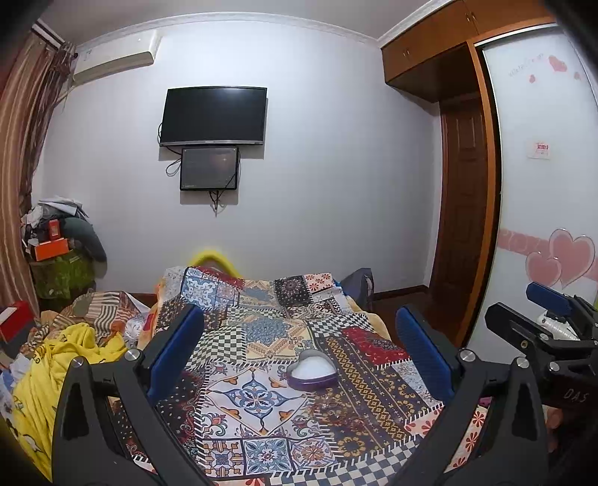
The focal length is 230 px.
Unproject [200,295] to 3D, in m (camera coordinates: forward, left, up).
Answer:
(0.746, 0.351, -0.192)

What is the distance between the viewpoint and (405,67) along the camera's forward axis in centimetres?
133.8

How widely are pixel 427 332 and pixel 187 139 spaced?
63.47 inches

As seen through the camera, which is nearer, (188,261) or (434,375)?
(434,375)

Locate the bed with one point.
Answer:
(262,299)

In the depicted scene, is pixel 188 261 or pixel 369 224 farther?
pixel 369 224

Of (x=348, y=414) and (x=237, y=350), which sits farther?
(x=237, y=350)

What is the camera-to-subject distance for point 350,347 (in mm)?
500

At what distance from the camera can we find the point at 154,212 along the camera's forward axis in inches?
54.47

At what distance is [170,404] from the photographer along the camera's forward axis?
27.3 cm

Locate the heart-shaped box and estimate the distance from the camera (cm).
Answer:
(313, 370), 41.0 cm

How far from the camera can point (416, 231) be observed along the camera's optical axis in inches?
79.88

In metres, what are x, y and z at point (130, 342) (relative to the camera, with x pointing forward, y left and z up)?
(0.561, 0.570, -0.341)

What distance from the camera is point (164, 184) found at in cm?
136.8

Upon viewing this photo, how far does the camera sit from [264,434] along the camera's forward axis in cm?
24.6

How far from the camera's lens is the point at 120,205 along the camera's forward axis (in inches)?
50.66

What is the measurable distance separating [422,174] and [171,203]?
217.0 centimetres

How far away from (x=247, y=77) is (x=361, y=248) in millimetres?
1644

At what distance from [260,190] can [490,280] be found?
1.576 m
